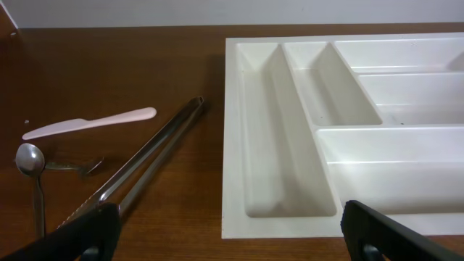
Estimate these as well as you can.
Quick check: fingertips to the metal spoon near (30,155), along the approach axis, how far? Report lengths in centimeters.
15.6 cm

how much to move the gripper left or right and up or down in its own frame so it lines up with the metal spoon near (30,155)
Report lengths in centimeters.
23.2 cm to the left, 7.0 cm down

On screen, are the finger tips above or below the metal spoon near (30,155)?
below

